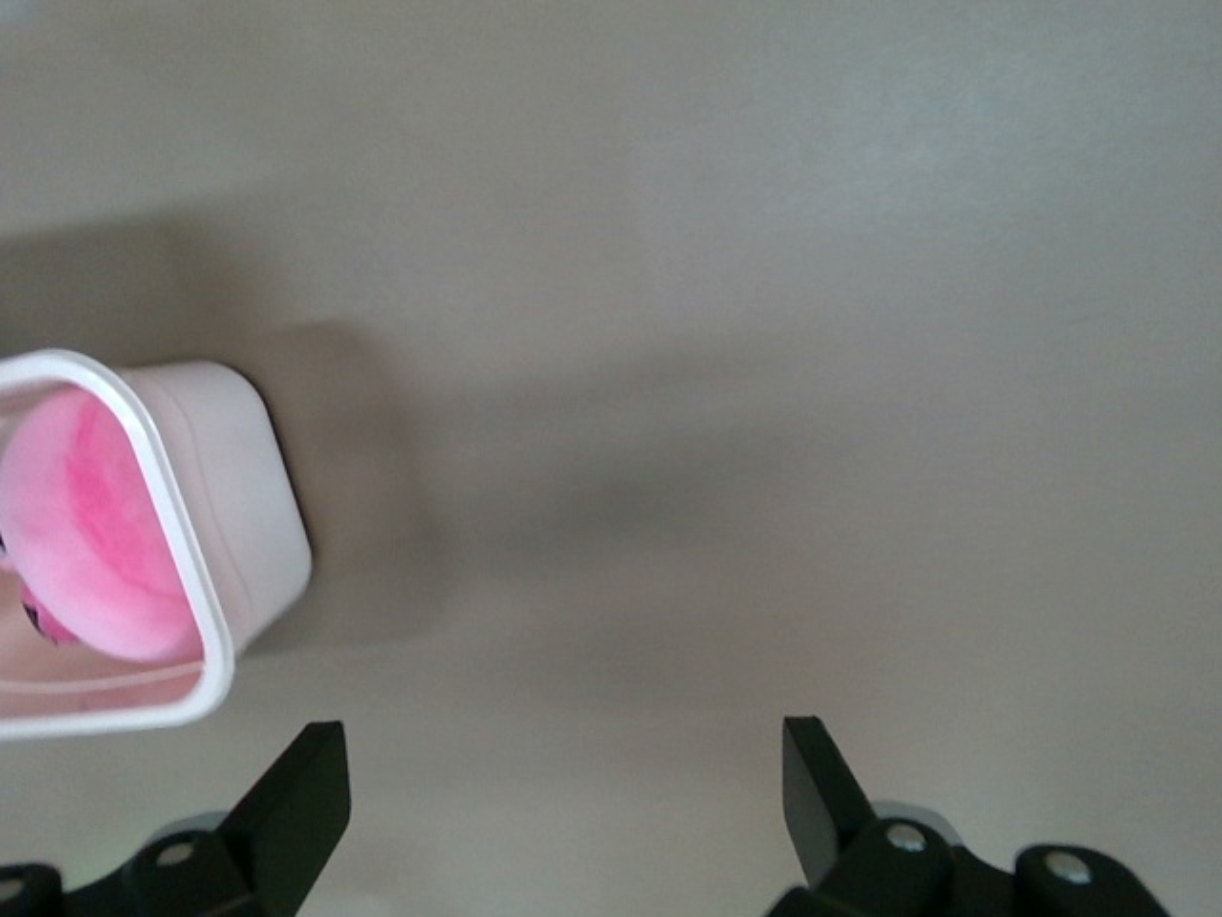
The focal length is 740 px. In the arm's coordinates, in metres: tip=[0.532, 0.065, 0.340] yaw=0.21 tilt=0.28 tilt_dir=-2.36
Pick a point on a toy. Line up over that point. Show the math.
Toy: at (84, 526)
Going straight down, the gripper lands at: (715, 419)
Error right in the image ≈ -0.359 m
Error up in the image ≈ -0.049 m
Image right, in the arm's axes = (cos(yaw), sin(yaw)) = (cos(0.21), sin(0.21)) = (0.978, 0.208)
Image up, in the arm's axes = (-sin(yaw), cos(yaw)) = (-0.208, 0.978)
Move = error right · image right + error up · image up = -0.359 · (0.978, 0.208) + (-0.049) · (-0.208, 0.978) = (-0.341, -0.123) m
Target = tip + move = (0.532, 0.065) + (-0.341, -0.123) = (0.191, -0.058) m
Length of the move = √((-0.341)² + (-0.123)²) = 0.363 m
Lined up before the move (within 0.02 m)? 0.363 ≥ 0.02, so no
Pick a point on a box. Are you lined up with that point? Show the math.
Box: at (237, 543)
Going straight down, the gripper lands at: (715, 419)
Error right in the image ≈ -0.292 m
Error up in the image ≈ -0.072 m
Image right, in the arm's axes = (cos(yaw), sin(yaw)) = (cos(0.21), sin(0.21)) = (0.978, 0.208)
Image up, in the arm's axes = (-sin(yaw), cos(yaw)) = (-0.208, 0.978)
Move = error right · image right + error up · image up = -0.292 · (0.978, 0.208) + (-0.072) · (-0.208, 0.978) = (-0.271, -0.131) m
Target = tip + move = (0.532, 0.065) + (-0.271, -0.131) = (0.261, -0.066) m
Length of the move = √((-0.271)² + (-0.131)²) = 0.301 m
Lined up (within 0.02 m)? 0.301 ≥ 0.02, so no
